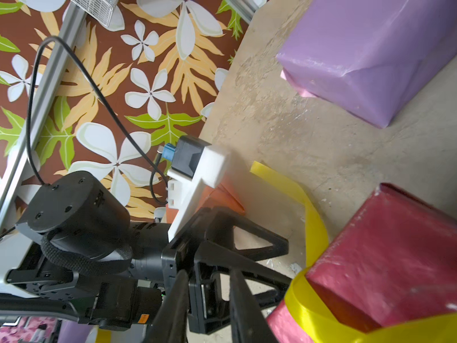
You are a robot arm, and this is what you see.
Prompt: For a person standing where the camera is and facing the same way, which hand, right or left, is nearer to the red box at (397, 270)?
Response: right

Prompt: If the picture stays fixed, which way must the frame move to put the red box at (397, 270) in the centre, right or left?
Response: right

